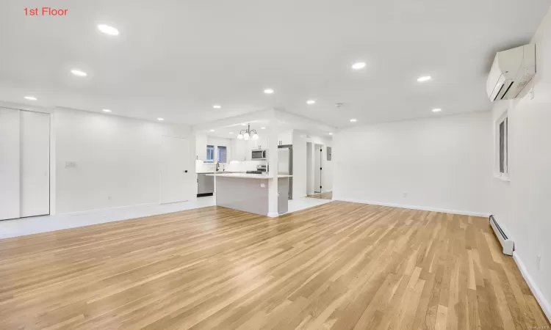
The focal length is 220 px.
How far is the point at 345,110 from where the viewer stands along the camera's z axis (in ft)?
17.0

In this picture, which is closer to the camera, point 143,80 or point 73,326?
point 73,326

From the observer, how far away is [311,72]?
3.09 m

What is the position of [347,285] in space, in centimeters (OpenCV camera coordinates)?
(72, 121, 219)

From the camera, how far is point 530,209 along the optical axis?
7.32ft

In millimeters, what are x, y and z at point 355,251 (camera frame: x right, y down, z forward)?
(1128, 1210, 3080)

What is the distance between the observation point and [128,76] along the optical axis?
325cm

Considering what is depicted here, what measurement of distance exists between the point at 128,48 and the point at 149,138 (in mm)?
4544

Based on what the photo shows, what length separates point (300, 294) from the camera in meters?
2.03

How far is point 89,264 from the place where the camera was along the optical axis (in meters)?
2.66

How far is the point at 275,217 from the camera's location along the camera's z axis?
5.07 meters

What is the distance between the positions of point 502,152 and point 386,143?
2.48 metres

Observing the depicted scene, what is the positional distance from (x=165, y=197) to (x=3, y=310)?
16.8 feet

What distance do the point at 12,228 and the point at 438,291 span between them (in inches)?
265

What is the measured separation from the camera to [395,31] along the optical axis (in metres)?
2.12

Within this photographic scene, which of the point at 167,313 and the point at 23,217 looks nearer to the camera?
the point at 167,313

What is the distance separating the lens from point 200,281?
7.42ft

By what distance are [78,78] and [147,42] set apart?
189cm

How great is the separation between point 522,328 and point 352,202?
5.38 metres

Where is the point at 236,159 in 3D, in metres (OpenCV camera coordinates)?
(-1.73, -0.24, 9.69)

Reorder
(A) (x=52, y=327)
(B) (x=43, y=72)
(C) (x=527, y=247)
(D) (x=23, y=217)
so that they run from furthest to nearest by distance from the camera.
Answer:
1. (D) (x=23, y=217)
2. (B) (x=43, y=72)
3. (C) (x=527, y=247)
4. (A) (x=52, y=327)

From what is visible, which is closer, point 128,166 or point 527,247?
point 527,247

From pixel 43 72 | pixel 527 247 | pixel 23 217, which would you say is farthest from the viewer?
pixel 23 217
